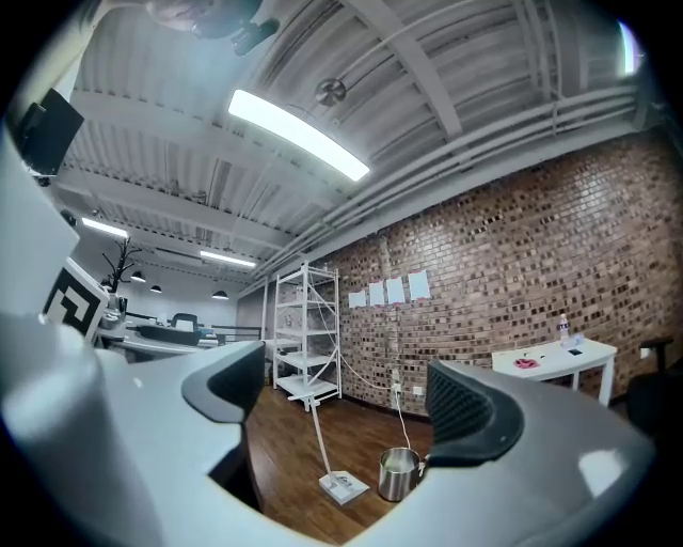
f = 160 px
1. Depth reading at the spot at pixel 465,140?
approx. 1.01 m
2. What depth would a depth sensor at the camera report for the spot at pixel 344,131?
approx. 1.42 m
3. Pick the nearer of the spot at pixel 282,168 and the spot at pixel 271,212.
the spot at pixel 282,168
4. checking depth order, the spot at pixel 268,205 or the spot at pixel 400,386 nearer the camera?
the spot at pixel 400,386
5. Say how far the spot at pixel 282,168 is from the spot at pixel 344,131.
approx. 0.80 m
6. What's the z-distance of the spot at pixel 433,271 from the camera?
approx. 1.56 m
